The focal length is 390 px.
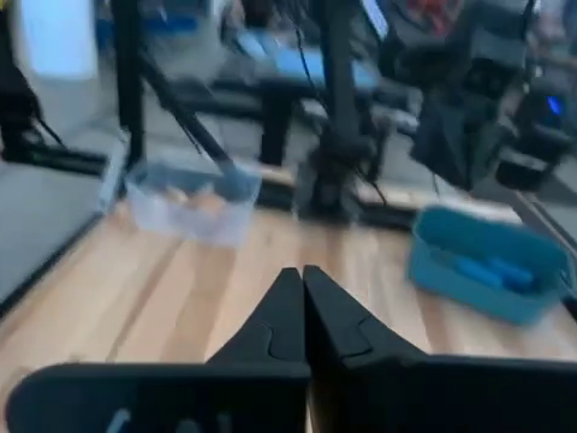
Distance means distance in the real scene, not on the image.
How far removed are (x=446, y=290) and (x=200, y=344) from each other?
0.346m

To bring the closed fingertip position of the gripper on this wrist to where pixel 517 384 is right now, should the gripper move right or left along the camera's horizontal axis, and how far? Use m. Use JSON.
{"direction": "right", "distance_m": 0.019}

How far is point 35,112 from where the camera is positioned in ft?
2.296

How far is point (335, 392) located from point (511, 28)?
0.421 m

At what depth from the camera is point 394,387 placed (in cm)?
4.7

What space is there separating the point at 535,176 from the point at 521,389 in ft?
1.379

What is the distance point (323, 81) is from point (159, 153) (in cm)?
30.4

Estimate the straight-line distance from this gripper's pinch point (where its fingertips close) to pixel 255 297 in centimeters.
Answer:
42.1

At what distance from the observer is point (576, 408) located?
0.125 feet

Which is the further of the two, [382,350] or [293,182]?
[293,182]

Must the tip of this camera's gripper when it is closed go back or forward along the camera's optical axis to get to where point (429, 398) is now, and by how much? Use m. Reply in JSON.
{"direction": "back", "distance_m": 0.069}

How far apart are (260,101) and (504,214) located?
662 millimetres

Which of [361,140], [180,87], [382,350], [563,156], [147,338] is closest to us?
[382,350]

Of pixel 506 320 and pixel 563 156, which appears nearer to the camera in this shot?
pixel 563 156

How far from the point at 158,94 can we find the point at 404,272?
487mm

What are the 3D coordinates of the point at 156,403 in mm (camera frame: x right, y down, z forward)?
(-12, 17, 35)

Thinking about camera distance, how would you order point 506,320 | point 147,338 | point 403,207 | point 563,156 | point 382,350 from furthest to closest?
point 403,207 → point 506,320 → point 147,338 → point 563,156 → point 382,350

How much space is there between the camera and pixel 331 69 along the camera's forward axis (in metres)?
0.628

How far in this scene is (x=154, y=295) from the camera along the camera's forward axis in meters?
0.491

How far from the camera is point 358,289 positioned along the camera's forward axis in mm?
568

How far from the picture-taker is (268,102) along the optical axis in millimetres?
1084

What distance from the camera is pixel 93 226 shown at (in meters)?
0.594

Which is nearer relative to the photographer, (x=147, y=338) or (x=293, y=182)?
(x=147, y=338)

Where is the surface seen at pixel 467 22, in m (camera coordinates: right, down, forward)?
(0.174, -0.191, 0.398)

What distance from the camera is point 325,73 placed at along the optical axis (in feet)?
2.098

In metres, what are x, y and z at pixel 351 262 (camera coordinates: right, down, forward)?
(0.097, 0.073, 0.624)

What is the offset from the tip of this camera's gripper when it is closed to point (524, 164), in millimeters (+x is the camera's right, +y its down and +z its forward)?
(224, -70, 283)
